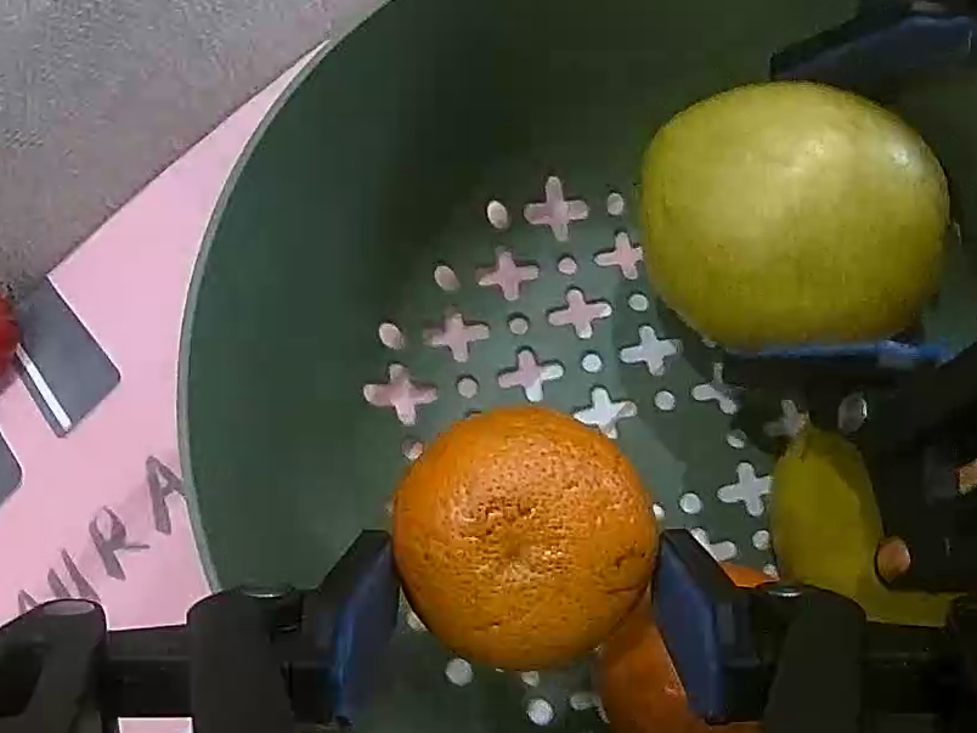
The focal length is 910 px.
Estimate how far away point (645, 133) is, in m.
0.226
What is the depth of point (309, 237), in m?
0.178
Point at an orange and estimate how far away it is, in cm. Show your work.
Position in the image: (526, 531)
Edge pixels: (429, 629), (613, 445)
Span in the image = √((613 − 429)² + (629 − 445)²) = 260 px
Real span ≈ 4.1 cm
Distance = focal length × real span ÷ span in the image = 910 × 4.1 ÷ 260 = 14.3 cm
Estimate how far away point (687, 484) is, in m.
0.211
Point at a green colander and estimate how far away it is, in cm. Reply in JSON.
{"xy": [424, 246], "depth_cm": 21.8}
